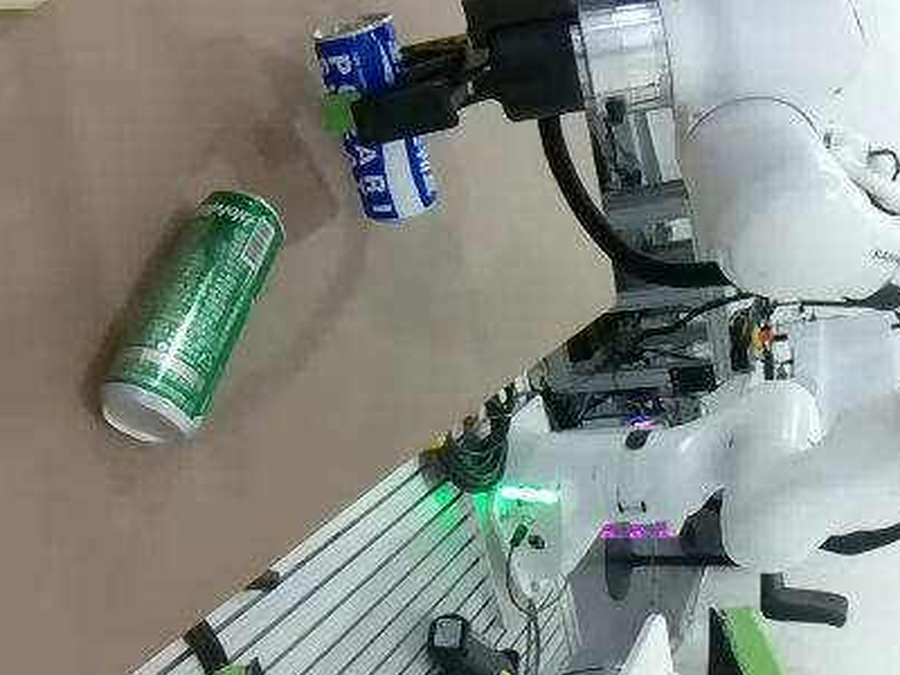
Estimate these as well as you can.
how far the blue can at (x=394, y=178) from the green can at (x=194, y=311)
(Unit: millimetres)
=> 200 millimetres
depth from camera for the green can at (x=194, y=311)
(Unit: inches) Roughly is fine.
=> 15 inches
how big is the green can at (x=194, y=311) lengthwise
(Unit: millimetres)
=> 140 millimetres
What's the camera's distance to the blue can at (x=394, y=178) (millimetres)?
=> 530 millimetres
